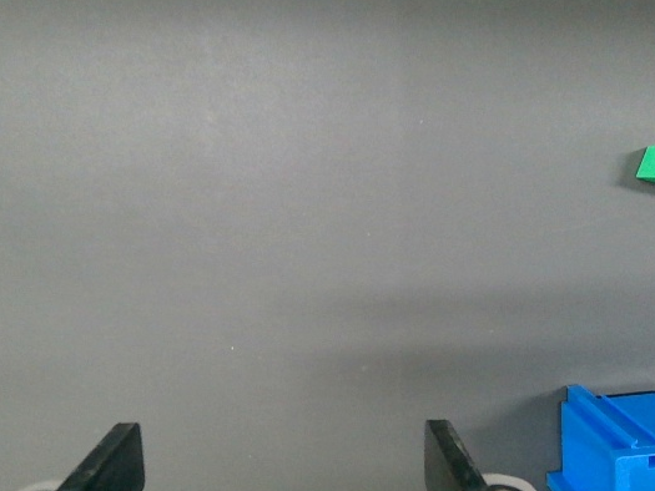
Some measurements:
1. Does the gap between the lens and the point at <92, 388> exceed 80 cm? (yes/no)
No
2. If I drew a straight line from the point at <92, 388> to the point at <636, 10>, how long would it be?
74.9 cm
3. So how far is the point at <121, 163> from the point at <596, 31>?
53.8 cm
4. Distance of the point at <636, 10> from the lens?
52.9 cm
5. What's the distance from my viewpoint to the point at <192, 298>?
56.4 cm
